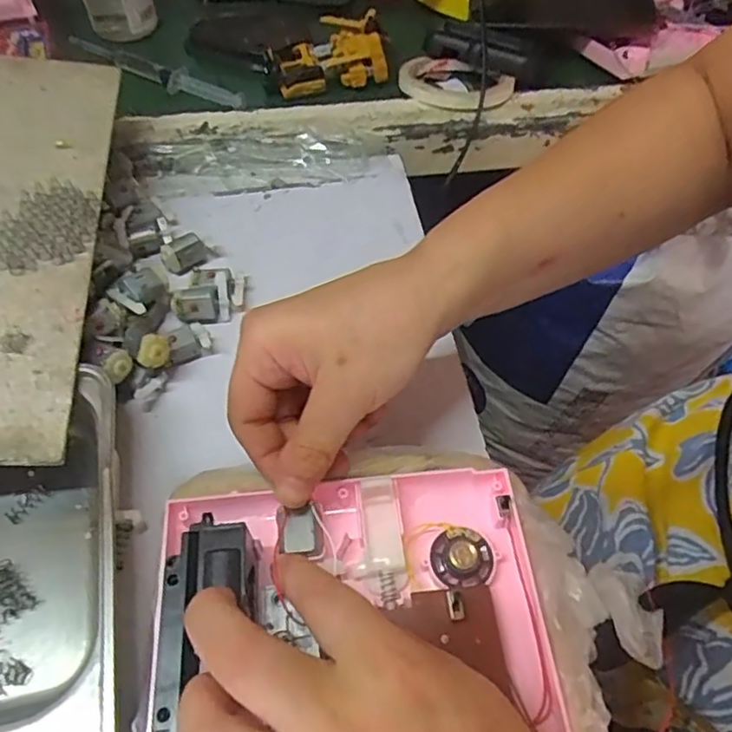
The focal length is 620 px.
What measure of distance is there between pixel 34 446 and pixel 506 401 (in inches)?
24.69

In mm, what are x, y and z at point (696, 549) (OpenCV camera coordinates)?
(191, 106, 361)

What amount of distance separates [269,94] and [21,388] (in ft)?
1.15

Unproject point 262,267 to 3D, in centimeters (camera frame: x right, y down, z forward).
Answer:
(-7.4, -7.0, 44.4)

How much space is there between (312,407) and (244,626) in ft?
0.31

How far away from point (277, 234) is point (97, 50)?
0.30m

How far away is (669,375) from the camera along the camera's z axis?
710 mm

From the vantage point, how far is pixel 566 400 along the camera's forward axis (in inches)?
29.98

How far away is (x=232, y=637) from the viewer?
0.648 ft

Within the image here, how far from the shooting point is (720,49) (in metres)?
0.33

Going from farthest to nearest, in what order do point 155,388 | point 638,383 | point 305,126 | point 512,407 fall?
point 512,407
point 638,383
point 305,126
point 155,388

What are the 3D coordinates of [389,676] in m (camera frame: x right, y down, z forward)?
(0.008, 0.099, 0.199)

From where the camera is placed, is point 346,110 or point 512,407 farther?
point 512,407

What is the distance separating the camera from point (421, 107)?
1.710 ft

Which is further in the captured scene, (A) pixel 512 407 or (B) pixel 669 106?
(A) pixel 512 407

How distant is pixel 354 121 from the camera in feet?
1.68

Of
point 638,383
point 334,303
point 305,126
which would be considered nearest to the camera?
point 334,303

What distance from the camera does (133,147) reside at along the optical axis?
49.0cm

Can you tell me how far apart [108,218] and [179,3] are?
350 millimetres

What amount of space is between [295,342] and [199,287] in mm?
168

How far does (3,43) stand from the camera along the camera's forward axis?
52.3cm

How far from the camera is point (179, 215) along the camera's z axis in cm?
46.2

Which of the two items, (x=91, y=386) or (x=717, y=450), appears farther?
(x=717, y=450)
